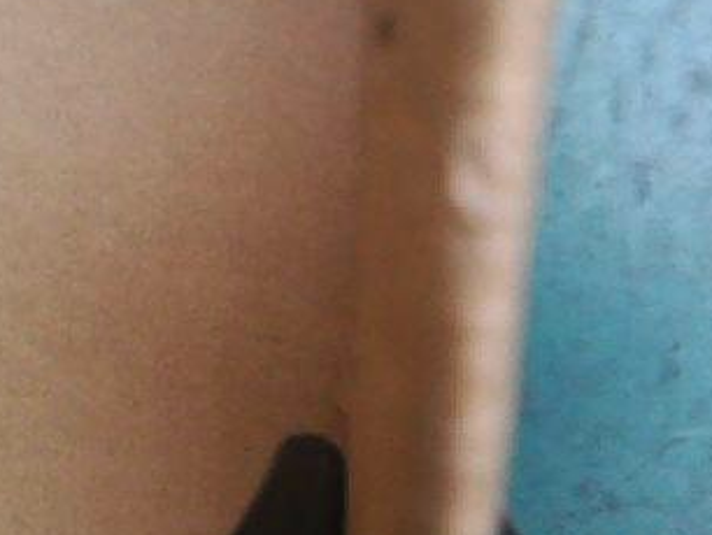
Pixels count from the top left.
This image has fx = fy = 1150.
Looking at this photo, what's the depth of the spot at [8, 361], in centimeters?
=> 16.5 centimeters
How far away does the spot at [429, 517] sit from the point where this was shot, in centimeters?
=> 9.9 centimeters
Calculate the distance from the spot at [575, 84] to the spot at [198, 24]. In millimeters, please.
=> 52 millimeters
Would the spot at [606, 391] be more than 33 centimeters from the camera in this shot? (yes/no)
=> no
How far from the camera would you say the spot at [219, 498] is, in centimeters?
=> 16.7 centimeters
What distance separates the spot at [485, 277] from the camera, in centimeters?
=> 15.6 centimeters
